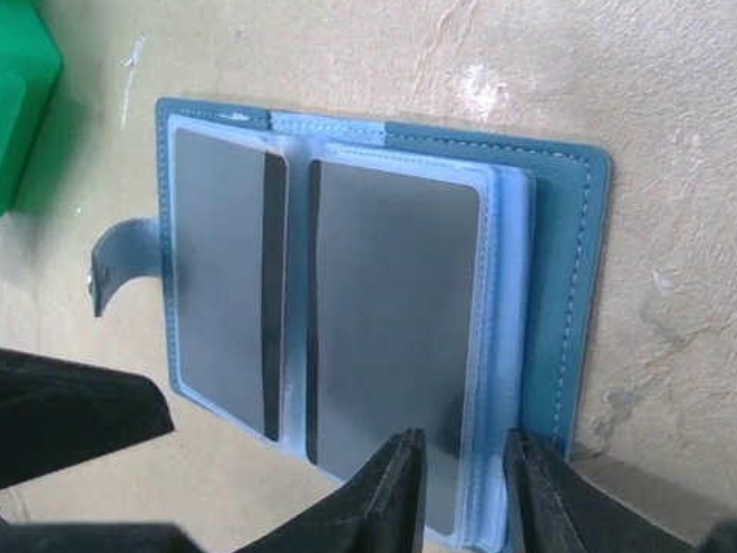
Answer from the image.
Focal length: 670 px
Estimate the distance between the camera and the point at <733, 62>.
Options: 0.024 m | 0.111 m | 0.052 m
0.111 m
Guess how far the point at <496, 159> is from the lens.
Options: 0.050 m | 0.148 m | 0.086 m | 0.029 m
0.148 m
What distance separates the point at <226, 57> from the camera?
Options: 0.213 m | 0.057 m | 0.110 m
0.213 m
Find which of the point at <305, 385> and the point at <658, 499> lies farther from the camera.
Options: the point at <305, 385> | the point at <658, 499>
the point at <305, 385>
Based on this photo, what's the distance between the point at <658, 499> and the point at <305, 385>?
Options: 0.191 m | 0.101 m | 0.360 m | 0.054 m
0.101 m
depth check: the point at <44, 184> vs the point at <155, 413>, which is farther
Options: the point at <44, 184> | the point at <155, 413>
the point at <44, 184>
